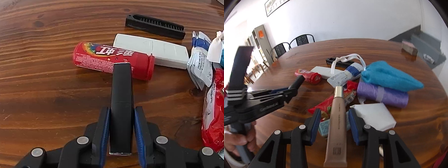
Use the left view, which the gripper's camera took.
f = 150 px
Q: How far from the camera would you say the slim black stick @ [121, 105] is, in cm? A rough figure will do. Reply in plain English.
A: Relative to the camera, the slim black stick @ [121, 105] sits at a depth of 12 centimeters.
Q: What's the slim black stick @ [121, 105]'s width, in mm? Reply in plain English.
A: The width across the slim black stick @ [121, 105] works out to 18 millimeters.
